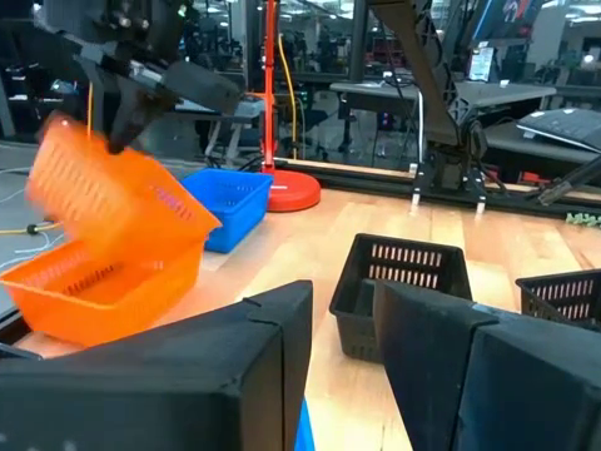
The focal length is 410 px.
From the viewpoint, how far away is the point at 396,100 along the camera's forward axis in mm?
1043

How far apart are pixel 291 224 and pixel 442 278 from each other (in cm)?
24.5

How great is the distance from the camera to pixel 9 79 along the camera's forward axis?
10.101ft

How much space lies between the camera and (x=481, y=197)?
65.9 cm

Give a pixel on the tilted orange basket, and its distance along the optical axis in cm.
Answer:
(110,202), 34.1 cm

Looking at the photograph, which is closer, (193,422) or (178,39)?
(193,422)

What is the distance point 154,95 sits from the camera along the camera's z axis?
0.353 metres

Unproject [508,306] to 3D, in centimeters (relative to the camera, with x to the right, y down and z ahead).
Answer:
(21.3, 8.3, 40.8)

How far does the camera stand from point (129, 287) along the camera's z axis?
0.440 m

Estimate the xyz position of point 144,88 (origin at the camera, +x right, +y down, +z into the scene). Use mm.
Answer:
(-130, -115, 342)

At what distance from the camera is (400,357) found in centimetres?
8.5

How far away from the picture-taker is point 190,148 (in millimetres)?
3287

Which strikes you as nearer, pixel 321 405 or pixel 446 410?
pixel 446 410

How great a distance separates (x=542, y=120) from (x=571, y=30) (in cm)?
225.3

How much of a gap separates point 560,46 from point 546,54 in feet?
0.278

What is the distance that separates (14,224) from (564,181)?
2540 mm

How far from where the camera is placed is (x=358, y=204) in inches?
26.68

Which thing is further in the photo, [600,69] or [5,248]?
[600,69]
